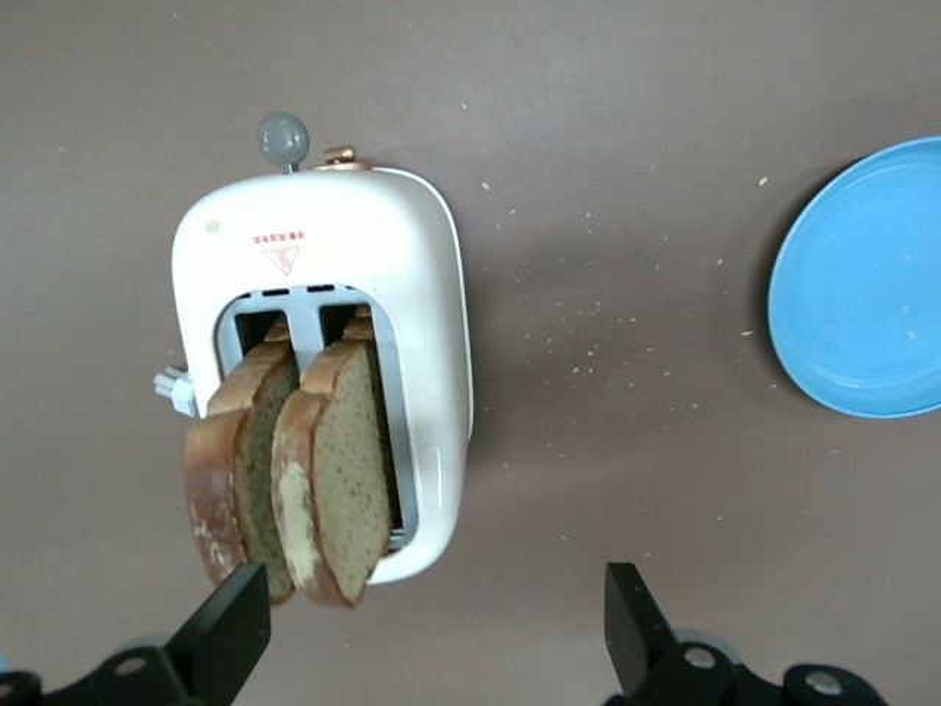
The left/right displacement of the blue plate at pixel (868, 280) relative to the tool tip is 298 mm right.
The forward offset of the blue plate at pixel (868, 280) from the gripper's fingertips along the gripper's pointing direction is 260 mm.
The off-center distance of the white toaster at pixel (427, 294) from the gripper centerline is 13 mm left.
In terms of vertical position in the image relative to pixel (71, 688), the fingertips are further up.
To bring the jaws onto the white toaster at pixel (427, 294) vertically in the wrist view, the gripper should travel 83 mm up.
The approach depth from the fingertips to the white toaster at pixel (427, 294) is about 117 mm.
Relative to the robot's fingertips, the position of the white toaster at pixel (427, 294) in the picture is higher.
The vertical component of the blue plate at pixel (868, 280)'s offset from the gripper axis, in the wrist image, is 98 mm up.
